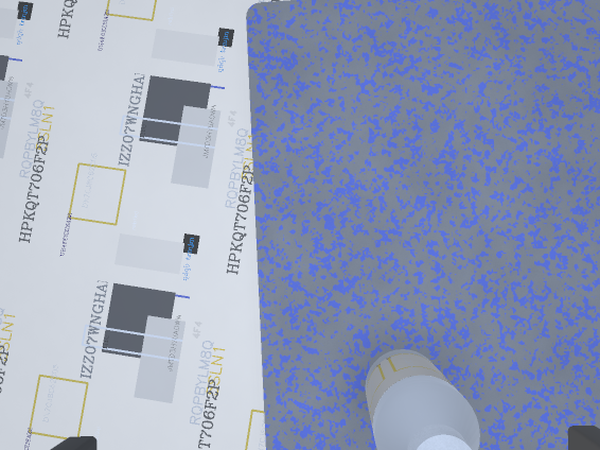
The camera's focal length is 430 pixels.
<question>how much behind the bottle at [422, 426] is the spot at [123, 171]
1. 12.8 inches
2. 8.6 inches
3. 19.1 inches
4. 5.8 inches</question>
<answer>4</answer>
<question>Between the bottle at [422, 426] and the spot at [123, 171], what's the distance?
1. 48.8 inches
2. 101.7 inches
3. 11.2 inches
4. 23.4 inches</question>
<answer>3</answer>
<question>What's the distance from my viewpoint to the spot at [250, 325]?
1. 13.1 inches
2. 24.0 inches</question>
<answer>1</answer>
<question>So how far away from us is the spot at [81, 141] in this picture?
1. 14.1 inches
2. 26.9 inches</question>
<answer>1</answer>
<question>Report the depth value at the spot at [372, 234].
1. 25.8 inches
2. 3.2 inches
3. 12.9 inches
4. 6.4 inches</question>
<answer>3</answer>
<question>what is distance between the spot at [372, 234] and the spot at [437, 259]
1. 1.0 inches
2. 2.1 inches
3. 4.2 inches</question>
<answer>2</answer>
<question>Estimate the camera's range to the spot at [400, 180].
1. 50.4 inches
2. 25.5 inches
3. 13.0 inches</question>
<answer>3</answer>
